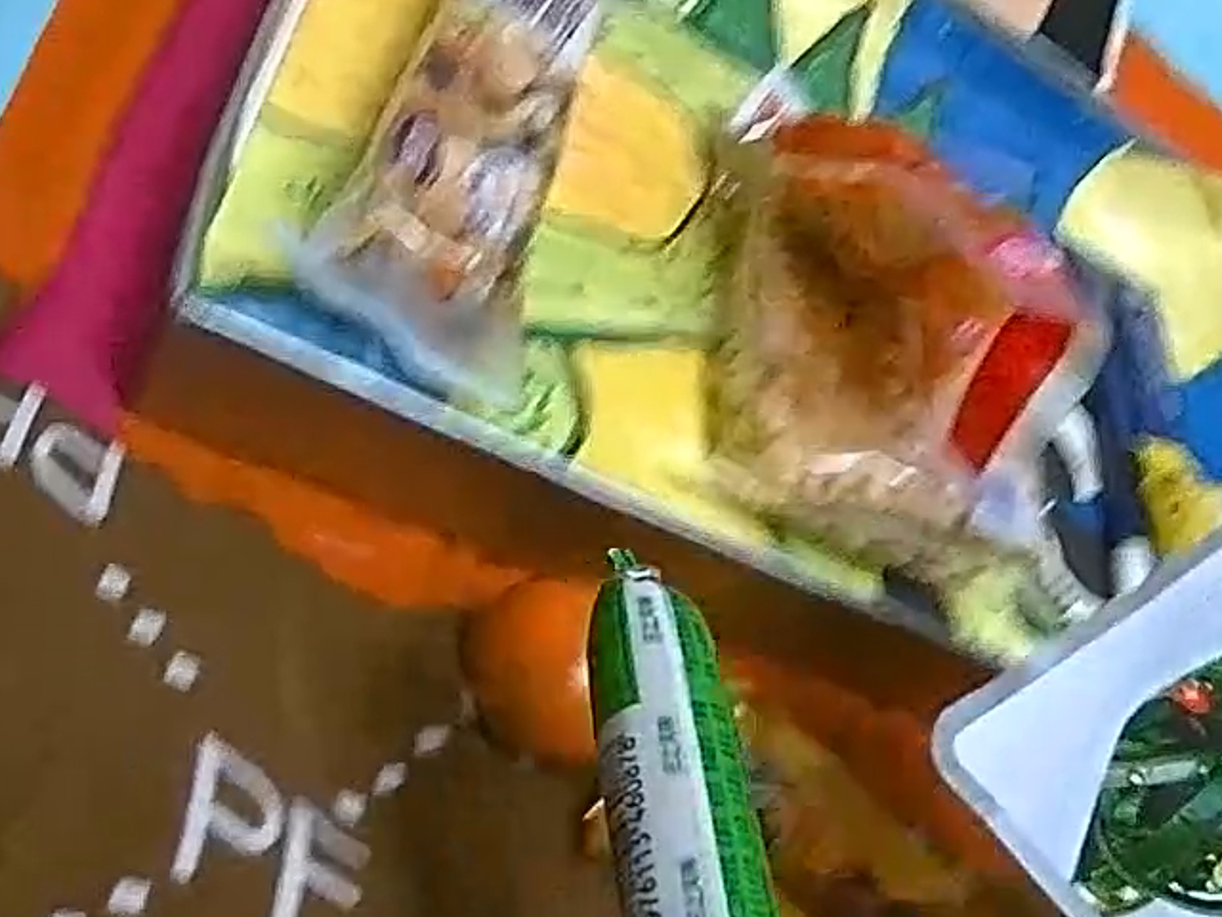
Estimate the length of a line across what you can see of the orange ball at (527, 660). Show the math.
Physical size ≈ 3.0 cm
Edge pixels: (527, 581), (529, 759)
Size in pixels = √((529 − 527)² + (759 − 581)²) = 178 px
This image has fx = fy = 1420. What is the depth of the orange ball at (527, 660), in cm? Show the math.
Distance from the camera = focal length × physical size ÷ size in pixels = 1420 × 3.0 ÷ 178 = 23.9 cm
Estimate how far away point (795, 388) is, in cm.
30.4
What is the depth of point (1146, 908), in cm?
17.1
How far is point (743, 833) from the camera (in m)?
0.155
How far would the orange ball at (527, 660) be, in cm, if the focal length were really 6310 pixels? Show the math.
Distance from the camera = focal length × physical size ÷ size in pixels = 6310 × 3.0 ÷ 178 = 106.3 cm
